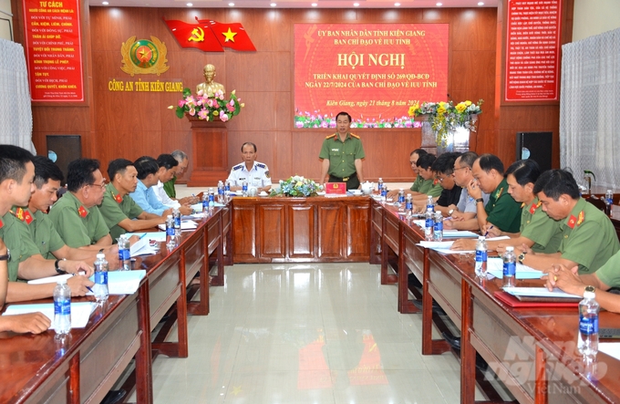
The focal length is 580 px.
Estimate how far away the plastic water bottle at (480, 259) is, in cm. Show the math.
Edges: (481, 236), (480, 277)
Real span ≈ 16.5 cm
Span in the image = √((481 - 480)² + (277 - 236)²) = 41 px
Depth = focal length × real span / span in the image = 580 × 16.5 / 41 = 233.4 cm
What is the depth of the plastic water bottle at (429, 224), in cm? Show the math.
Edges: (430, 208), (428, 240)
Real span ≈ 18.3 cm
Span in the image = √((430 - 428)² + (240 - 208)²) = 32 px
Depth = focal length × real span / span in the image = 580 × 18.3 / 32 = 331.7 cm
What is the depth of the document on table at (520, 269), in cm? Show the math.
Edges: (487, 259), (543, 275)
Real span ≈ 23.8 cm
Span in the image = √((543 - 487)² + (275 - 259)²) = 58 px
Depth = focal length × real span / span in the image = 580 × 23.8 / 58 = 238.0 cm
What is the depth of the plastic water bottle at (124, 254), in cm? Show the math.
Edges: (123, 235), (125, 270)
Real span ≈ 15.9 cm
Span in the image = √((125 - 123)² + (270 - 235)²) = 35 px
Depth = focal length × real span / span in the image = 580 × 15.9 / 35 = 263.5 cm
